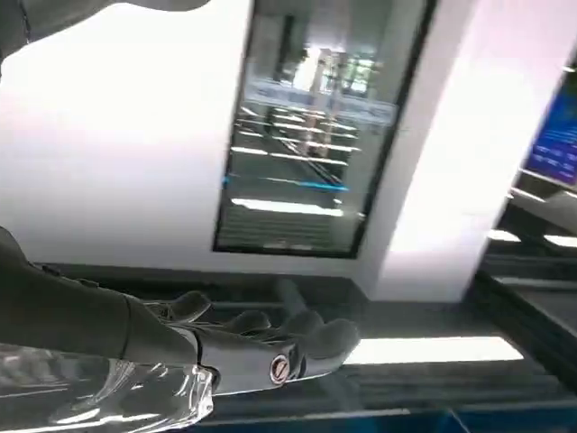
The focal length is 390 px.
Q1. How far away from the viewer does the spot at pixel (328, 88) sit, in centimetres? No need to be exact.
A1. It's about 321 centimetres away.

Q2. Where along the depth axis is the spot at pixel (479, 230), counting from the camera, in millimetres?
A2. 3427 millimetres.

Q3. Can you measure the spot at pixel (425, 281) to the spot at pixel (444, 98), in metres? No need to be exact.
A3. Approximately 1.54 metres.

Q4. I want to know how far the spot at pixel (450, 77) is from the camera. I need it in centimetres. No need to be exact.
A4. Roughly 284 centimetres.

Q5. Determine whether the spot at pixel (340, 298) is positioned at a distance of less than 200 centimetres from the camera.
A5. No.

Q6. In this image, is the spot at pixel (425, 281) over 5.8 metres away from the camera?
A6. No.

